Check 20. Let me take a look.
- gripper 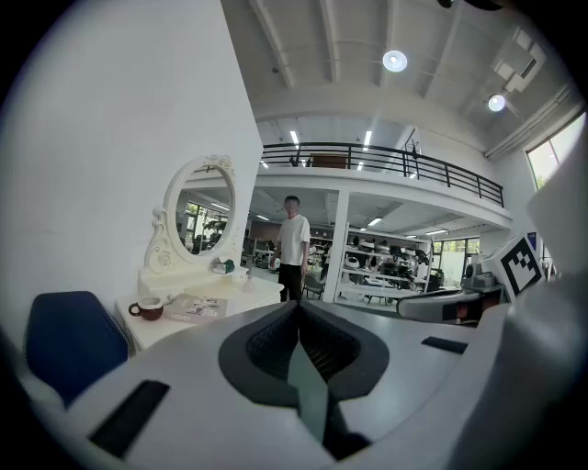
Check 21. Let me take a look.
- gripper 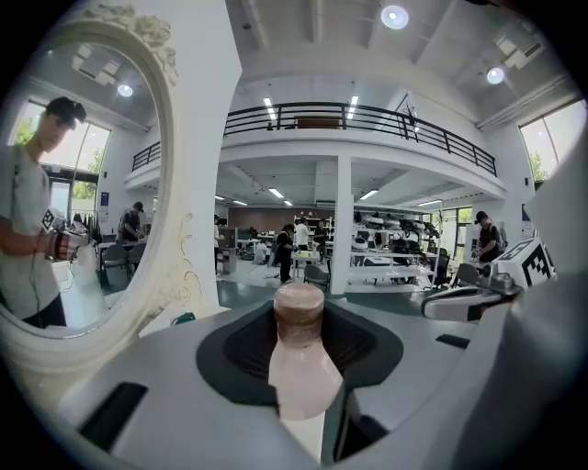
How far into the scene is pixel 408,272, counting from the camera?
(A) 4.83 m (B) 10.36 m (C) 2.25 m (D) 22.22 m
C
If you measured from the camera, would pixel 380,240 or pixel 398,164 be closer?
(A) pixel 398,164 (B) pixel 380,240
A
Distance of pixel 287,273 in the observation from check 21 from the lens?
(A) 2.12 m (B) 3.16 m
B
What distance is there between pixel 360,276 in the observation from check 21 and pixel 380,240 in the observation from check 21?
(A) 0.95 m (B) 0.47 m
A
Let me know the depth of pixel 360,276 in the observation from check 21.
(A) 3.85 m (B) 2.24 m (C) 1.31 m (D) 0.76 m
B
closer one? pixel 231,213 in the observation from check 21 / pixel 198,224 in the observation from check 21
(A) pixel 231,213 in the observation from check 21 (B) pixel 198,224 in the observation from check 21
B
